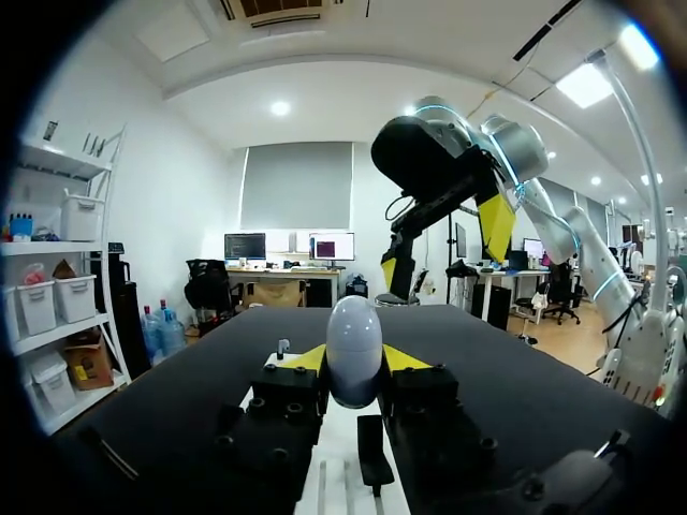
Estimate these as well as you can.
Which has the lower depth value, the spot at <491, 318> or the spot at <542, 305>?
Answer: spot at <542, 305>
Q: distance between the spot at <322, 172> and the spot at <436, 115> in meters? Leave out the unit.
Answer: 2.84
i need the depth for the spot at <436, 115>
Answer in meters. Leave out the unit.
Answer: 0.24
Please tell me the depth of the spot at <322, 172> as seen from the camera. Answer in meters. Leave out the unit.
Answer: 2.84
Looking at this photo, what's the depth of the spot at <476, 140> in meters? Leave out the unit.
Answer: 0.29
Could you work out the distance between the spot at <283, 354> and the spot at <355, 130> in meters? Leave out the unit.
Answer: 2.81
